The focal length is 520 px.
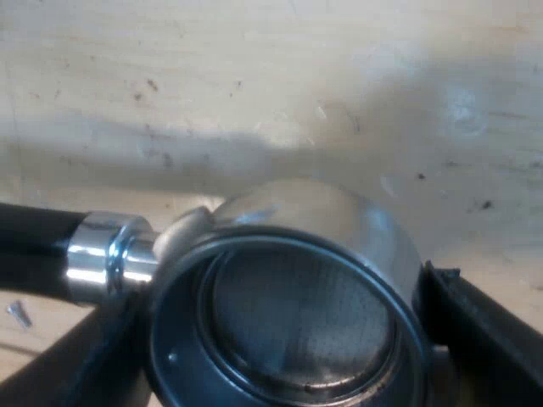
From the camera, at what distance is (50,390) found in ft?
0.23

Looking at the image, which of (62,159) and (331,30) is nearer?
(331,30)

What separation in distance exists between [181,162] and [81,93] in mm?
45

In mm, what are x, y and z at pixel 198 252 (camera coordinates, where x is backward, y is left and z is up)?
(-100, 16, -8)

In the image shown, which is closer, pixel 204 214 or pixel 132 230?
pixel 204 214

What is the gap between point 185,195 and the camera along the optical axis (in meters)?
0.19

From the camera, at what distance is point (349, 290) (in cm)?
12.2

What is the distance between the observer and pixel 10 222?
0.449 ft

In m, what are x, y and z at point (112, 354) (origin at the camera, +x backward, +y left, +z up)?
(-0.087, 0.028, -0.024)

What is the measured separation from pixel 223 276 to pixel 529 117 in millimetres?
97

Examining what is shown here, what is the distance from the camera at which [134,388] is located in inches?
3.98

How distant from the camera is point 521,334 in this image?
0.08 m

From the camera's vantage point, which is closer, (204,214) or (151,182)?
(204,214)

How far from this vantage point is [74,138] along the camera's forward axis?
0.20 meters

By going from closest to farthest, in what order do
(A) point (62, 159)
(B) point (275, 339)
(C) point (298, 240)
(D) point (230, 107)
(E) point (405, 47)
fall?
(C) point (298, 240)
(B) point (275, 339)
(E) point (405, 47)
(D) point (230, 107)
(A) point (62, 159)

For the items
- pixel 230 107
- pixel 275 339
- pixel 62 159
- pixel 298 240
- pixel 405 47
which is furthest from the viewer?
pixel 62 159

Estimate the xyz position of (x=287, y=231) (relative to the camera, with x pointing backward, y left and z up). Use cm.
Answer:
(-9.5, -0.1, -0.4)

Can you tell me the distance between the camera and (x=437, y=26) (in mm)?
148

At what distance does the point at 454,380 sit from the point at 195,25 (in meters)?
0.13

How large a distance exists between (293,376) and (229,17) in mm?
110

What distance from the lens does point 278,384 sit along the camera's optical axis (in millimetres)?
128

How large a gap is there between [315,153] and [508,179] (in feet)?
0.19

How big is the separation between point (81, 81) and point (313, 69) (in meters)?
0.09
